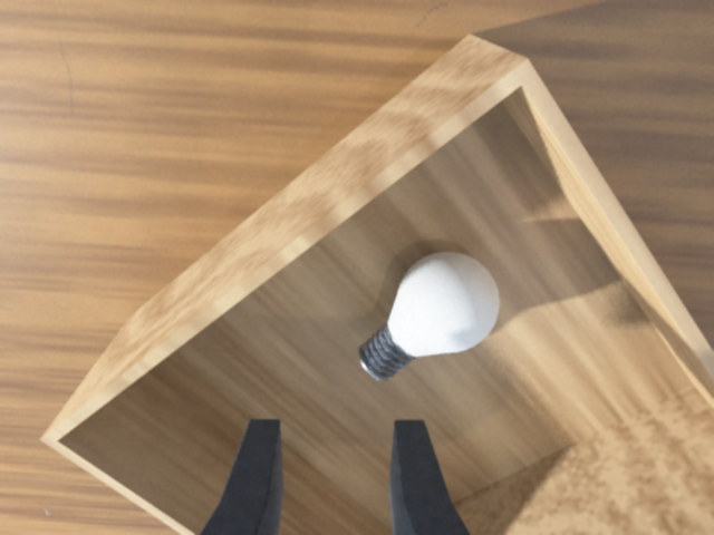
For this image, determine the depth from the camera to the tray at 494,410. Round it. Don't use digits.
Sixteen centimetres.
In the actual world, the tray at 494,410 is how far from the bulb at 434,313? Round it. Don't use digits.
Six centimetres.
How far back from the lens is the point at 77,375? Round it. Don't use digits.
Sixteen centimetres.
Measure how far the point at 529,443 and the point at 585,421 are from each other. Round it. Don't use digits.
Two centimetres.
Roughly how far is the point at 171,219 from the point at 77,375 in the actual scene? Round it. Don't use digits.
Seven centimetres.
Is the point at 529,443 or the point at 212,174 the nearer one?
The point at 212,174.
